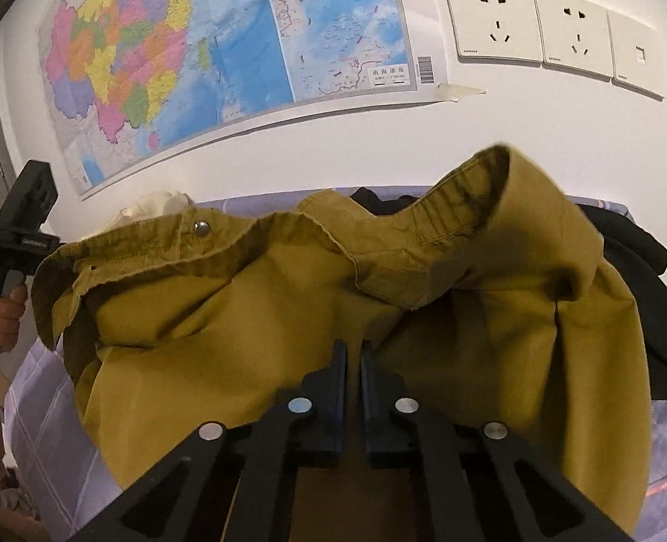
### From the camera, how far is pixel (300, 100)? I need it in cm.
27.8

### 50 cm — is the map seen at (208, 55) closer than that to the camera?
yes

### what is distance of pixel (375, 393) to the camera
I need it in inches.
3.2

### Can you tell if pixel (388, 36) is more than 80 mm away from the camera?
yes

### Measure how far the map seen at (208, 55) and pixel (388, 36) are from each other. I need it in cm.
21.9

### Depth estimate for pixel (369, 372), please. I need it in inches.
3.6

